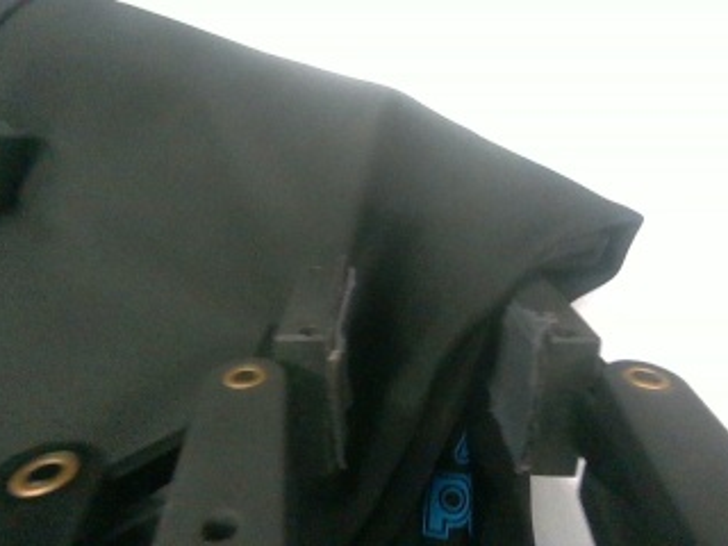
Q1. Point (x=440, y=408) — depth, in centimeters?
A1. About 8.7 centimeters from the camera.

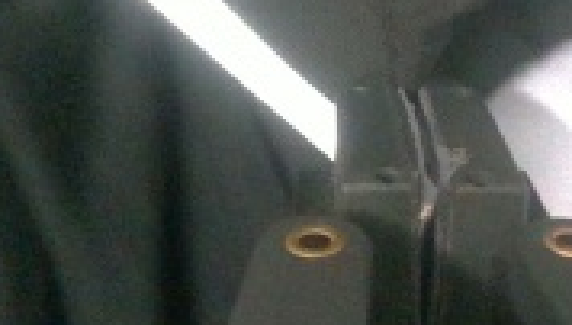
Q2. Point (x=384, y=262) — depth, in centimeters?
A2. About 8.0 centimeters from the camera.

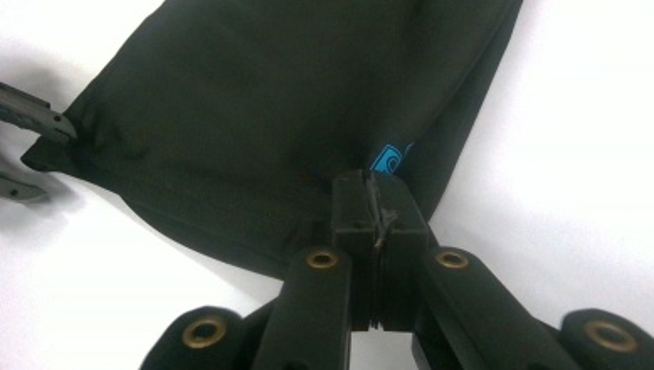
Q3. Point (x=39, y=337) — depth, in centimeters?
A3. About 16.0 centimeters from the camera.

